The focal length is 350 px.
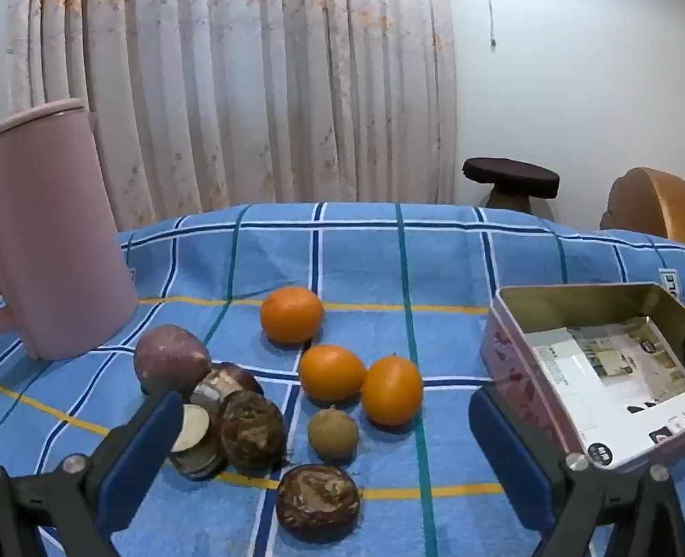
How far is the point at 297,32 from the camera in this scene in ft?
3.376

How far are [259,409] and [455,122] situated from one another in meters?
2.483

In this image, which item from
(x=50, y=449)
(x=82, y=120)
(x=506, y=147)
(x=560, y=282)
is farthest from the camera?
(x=506, y=147)

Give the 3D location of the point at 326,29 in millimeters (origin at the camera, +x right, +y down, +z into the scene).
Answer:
(-49, -977, 1091)

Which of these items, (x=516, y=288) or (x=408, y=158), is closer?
(x=516, y=288)

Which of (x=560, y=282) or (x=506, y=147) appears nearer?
(x=560, y=282)

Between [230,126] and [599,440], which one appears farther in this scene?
[230,126]

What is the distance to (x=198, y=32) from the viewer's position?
0.775m

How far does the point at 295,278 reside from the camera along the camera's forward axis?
29.9cm

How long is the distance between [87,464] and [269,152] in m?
1.174

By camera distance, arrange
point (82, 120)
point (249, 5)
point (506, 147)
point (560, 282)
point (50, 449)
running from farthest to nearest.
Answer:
point (506, 147), point (249, 5), point (560, 282), point (82, 120), point (50, 449)

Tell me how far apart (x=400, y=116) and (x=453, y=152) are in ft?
2.355

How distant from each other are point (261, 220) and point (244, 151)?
0.873 m

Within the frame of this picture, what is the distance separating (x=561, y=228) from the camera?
0.300 m

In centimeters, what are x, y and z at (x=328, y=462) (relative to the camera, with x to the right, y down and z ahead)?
(-0.6, 9.6, 16.3)

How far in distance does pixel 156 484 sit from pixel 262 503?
0.060 meters

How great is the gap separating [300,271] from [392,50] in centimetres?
172.4

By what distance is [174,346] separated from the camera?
0.581 feet

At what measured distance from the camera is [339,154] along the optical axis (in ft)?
4.563

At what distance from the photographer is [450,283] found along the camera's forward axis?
0.285 metres

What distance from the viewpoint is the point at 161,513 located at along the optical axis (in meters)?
0.125

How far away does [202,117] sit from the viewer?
90.8cm

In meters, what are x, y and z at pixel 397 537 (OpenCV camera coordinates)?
(0.027, 0.116, 0.122)
